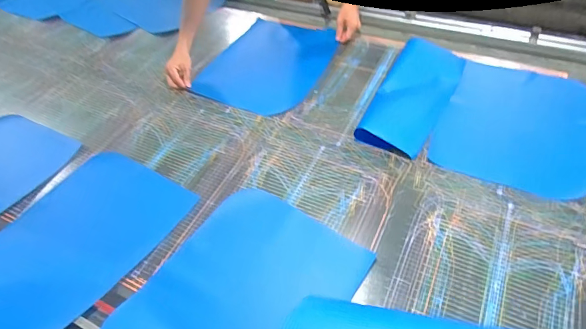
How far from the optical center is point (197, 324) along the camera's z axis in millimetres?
729

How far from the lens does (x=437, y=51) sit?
4.240ft

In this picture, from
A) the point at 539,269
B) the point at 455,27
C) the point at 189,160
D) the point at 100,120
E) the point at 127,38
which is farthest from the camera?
the point at 127,38

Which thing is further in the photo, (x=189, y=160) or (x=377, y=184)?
(x=189, y=160)

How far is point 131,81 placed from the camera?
1.33 meters

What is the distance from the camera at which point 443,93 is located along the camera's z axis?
1.16 m

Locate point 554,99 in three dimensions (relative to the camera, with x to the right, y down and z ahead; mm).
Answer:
(754, -188, 1109)

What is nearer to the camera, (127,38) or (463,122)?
(463,122)

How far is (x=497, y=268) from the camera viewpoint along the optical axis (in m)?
0.78

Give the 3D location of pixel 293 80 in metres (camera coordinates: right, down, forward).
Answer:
(0.002, -0.282, 1.291)

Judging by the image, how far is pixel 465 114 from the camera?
1119 millimetres

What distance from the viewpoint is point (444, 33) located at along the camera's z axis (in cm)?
134.8

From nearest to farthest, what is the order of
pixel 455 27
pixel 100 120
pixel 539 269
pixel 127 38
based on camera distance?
pixel 539 269
pixel 100 120
pixel 455 27
pixel 127 38

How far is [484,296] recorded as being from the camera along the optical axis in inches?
29.17

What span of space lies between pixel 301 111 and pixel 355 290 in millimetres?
566

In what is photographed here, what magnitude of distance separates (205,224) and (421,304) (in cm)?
50.2

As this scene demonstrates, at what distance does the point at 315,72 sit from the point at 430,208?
0.64 m

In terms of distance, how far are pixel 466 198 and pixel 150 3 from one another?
5.313 ft

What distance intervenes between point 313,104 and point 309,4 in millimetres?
599

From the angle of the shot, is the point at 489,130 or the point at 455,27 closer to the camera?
the point at 489,130

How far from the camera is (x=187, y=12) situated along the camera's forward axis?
4.194 ft

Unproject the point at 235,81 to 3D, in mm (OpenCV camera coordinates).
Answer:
(-196, -281, 1297)

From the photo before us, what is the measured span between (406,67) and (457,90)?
17.4cm
